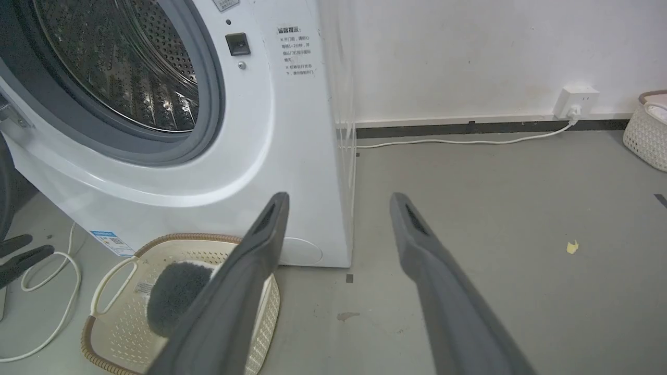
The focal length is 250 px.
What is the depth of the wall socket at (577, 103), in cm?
78.7
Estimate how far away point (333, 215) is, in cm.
43.3
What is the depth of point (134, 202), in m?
0.470
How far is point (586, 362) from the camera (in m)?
0.404
